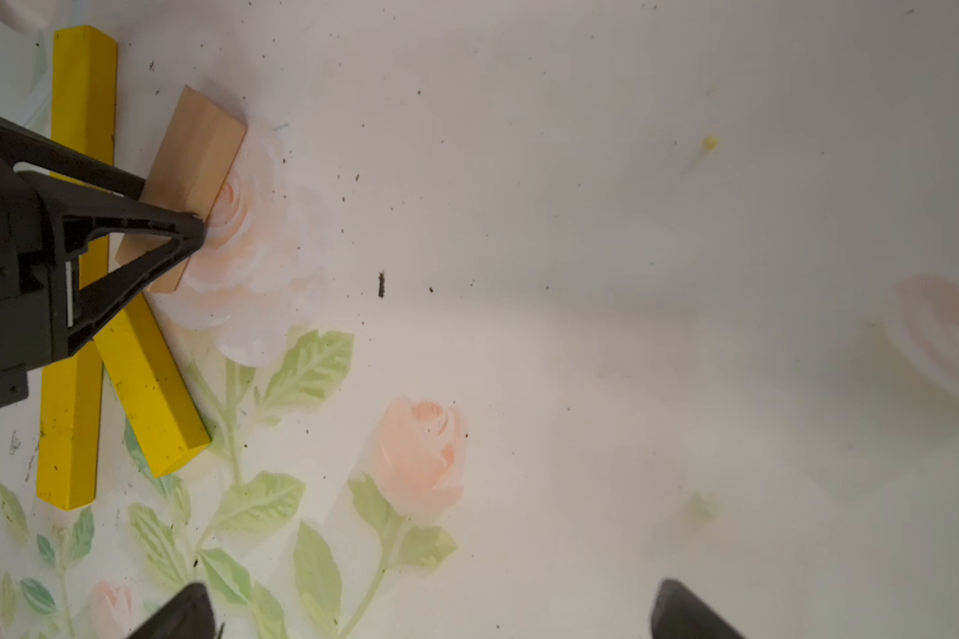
- the stem at (386, 543) left or right of hand: left
- the shorter yellow block at (146, 379) along-axis distance ahead of gripper (centimetres): 13.3
- lateral correction for the shorter yellow block at (146, 379): left
